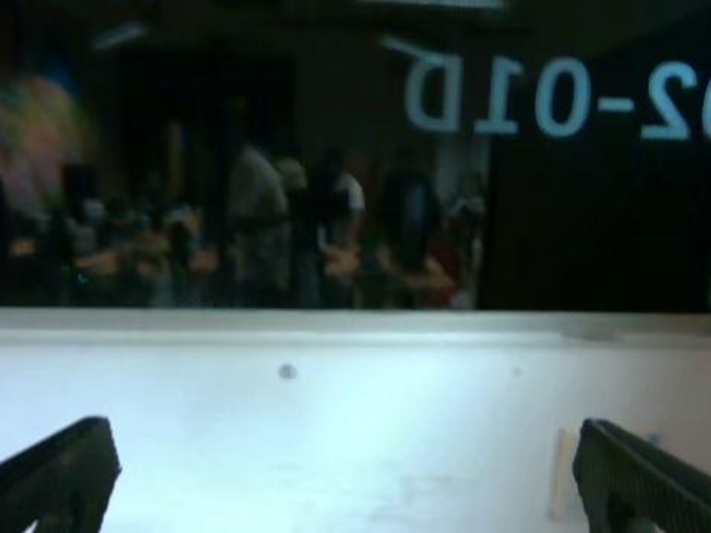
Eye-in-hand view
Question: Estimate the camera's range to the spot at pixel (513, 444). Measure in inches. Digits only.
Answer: 23.6

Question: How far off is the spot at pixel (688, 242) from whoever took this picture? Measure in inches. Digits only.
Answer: 25.0

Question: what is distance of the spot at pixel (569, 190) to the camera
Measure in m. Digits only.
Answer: 0.610

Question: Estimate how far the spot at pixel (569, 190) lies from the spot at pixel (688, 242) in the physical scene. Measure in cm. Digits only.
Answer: 17.9

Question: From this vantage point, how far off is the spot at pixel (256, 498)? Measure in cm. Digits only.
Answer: 60.0

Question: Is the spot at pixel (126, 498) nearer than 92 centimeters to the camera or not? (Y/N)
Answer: Y

